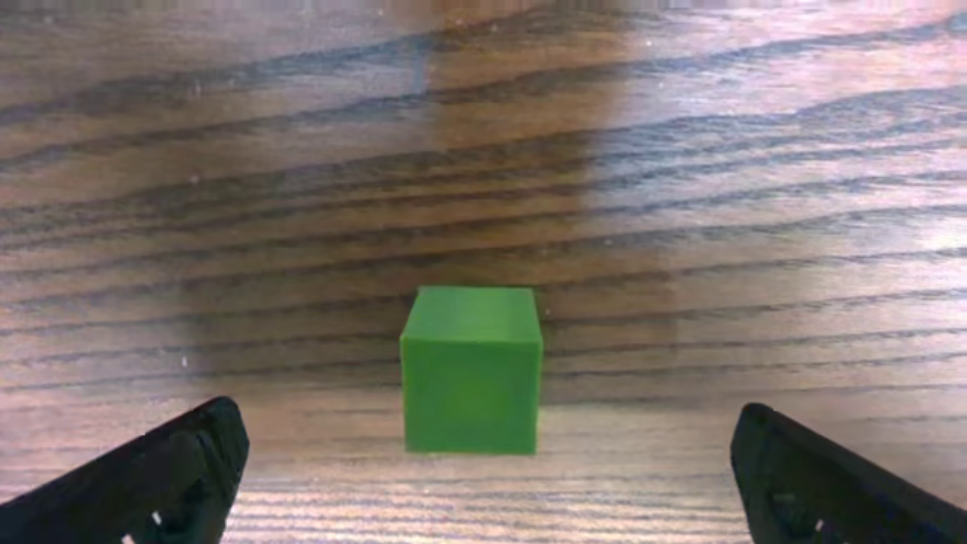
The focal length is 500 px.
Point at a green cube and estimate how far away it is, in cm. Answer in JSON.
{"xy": [472, 370], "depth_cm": 9.1}
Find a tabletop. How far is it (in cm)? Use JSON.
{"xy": [757, 180], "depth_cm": 10.5}
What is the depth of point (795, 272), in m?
0.111
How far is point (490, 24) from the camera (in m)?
0.095
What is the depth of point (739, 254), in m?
0.110
